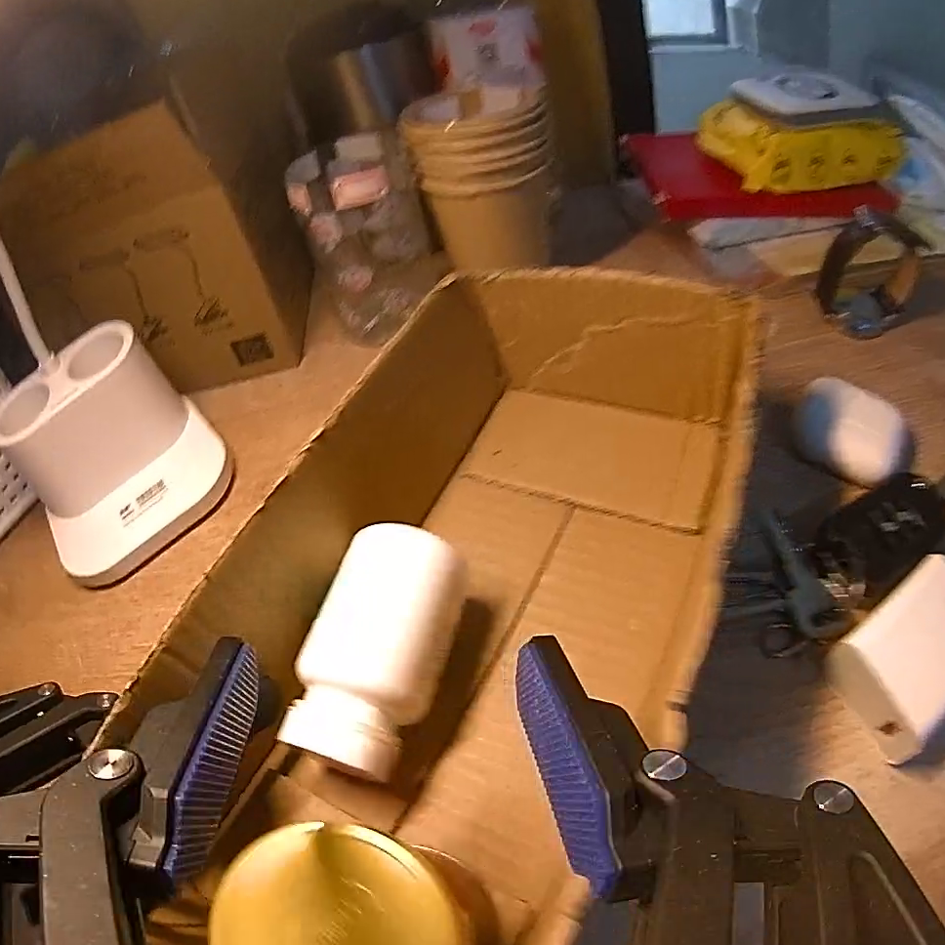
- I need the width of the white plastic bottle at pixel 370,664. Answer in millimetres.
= 42
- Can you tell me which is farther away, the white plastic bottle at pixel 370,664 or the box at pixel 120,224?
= box
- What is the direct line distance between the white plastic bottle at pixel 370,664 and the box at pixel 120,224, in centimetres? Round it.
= 24
